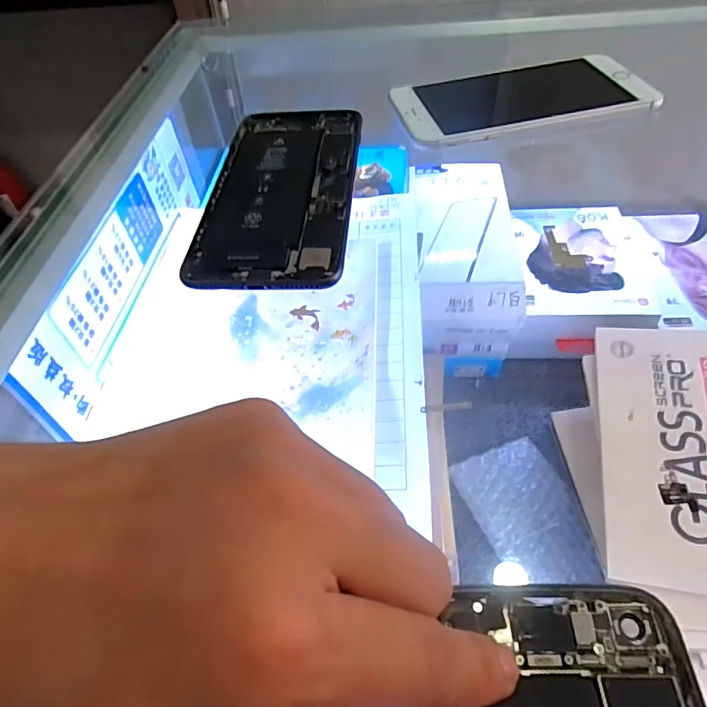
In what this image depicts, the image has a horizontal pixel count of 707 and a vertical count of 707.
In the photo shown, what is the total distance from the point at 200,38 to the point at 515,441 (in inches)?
18.65

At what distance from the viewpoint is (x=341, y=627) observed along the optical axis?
0.085 meters

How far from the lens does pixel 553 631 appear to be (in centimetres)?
13.3

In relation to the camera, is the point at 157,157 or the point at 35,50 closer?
the point at 157,157

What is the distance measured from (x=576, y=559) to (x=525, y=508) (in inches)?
2.04

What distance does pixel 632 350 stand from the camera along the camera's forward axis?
1.388ft

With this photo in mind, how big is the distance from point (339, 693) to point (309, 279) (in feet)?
0.557

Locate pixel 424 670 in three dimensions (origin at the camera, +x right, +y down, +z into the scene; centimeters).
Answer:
(1.4, 6.0, 9.5)

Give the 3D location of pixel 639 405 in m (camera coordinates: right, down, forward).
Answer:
(0.226, 0.041, 0.393)

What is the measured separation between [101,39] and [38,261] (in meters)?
1.365

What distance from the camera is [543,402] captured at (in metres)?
0.498

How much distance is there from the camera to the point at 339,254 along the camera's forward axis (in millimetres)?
236

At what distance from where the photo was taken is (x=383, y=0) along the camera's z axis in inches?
49.87

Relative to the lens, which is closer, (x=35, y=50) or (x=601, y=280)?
(x=601, y=280)

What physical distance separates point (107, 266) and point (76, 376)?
8.1cm

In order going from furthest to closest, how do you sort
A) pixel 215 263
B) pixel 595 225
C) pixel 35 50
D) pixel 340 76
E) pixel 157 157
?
pixel 35 50, pixel 340 76, pixel 595 225, pixel 157 157, pixel 215 263

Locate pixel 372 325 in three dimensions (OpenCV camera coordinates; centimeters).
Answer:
(1.3, -2.0, 34.8)

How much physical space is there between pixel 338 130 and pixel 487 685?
0.957 feet

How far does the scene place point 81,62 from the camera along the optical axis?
1.308m

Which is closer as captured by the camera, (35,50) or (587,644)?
(587,644)

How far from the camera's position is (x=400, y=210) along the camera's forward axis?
0.424m

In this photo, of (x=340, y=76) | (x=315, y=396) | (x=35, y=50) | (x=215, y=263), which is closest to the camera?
(x=215, y=263)

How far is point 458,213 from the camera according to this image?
48.8 centimetres
